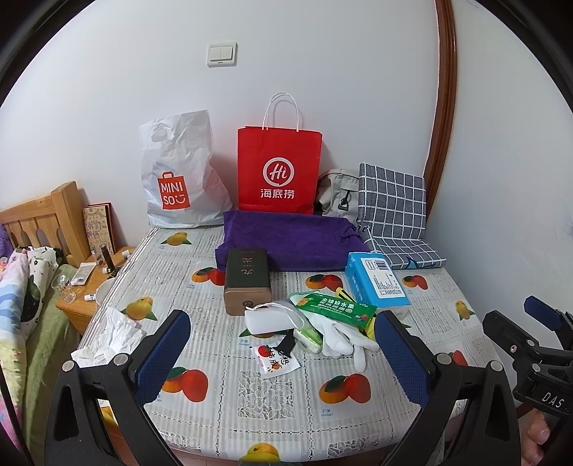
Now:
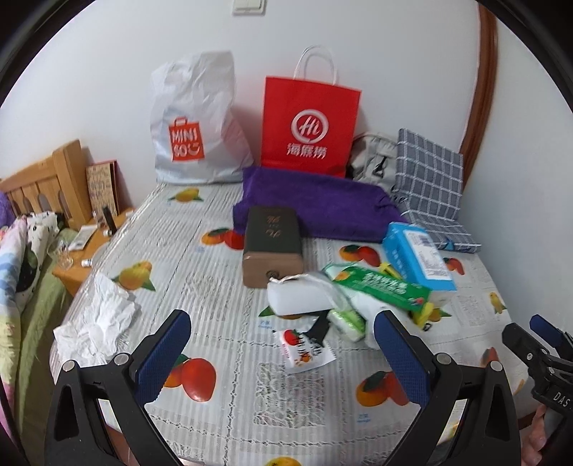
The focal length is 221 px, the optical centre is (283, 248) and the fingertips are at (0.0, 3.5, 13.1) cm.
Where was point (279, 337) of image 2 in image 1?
[255, 351]
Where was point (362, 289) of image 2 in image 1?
[318, 311]
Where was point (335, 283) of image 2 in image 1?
[297, 308]
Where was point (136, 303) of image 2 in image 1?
[142, 330]
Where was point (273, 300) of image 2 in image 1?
[249, 323]
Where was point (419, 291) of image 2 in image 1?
[366, 309]
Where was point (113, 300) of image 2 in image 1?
[124, 328]
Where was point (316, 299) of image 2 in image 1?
[282, 321]
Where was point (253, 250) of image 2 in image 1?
[231, 286]
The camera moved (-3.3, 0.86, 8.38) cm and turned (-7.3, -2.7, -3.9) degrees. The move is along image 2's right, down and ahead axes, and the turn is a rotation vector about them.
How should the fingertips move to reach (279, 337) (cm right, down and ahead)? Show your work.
Match in image 1: (255, 351)
Lens distortion: too large to triangulate
Estimated depth ≈ 25.5 cm
Right of the camera ≈ -0.4 cm
Down from the camera ≈ 10.9 cm
Offset = (right, down, depth) - fingertips = (-0.4, 10.9, 25.5) - (0.0, 3.5, 13.1) = (-0.4, 7.4, 12.4) cm
If I closed now, would that point be between the fingertips? no
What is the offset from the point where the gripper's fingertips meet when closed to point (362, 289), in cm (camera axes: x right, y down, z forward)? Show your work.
Match in image 1: (318, 311)
Lens distortion: too large to triangulate
Estimated depth ≈ 25.5 cm
Right of the camera ≈ 9.8 cm
Down from the camera ≈ 5.0 cm
Offset = (right, down, depth) - fingertips = (9.8, 5.0, 25.5) - (0.0, 3.5, 13.1) = (9.8, 1.5, 12.4) cm
If I closed now, would that point be between the fingertips? no
